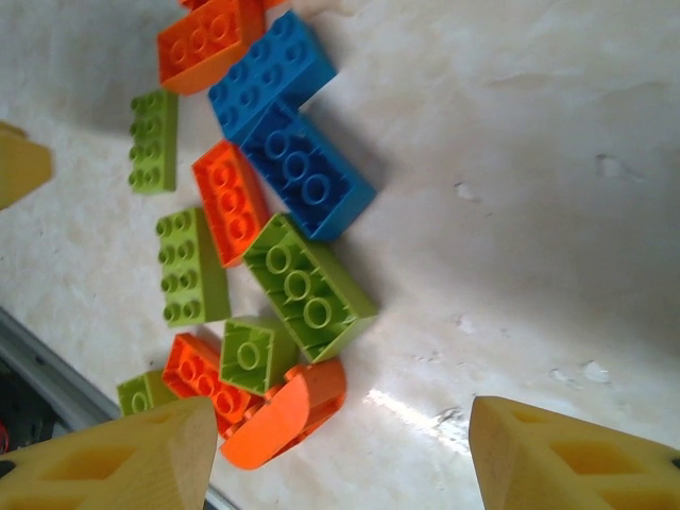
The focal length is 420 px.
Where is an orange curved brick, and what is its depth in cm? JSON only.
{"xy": [285, 414], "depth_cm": 17.7}
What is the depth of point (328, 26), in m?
0.207
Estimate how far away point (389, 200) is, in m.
0.189
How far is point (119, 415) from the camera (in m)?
0.292
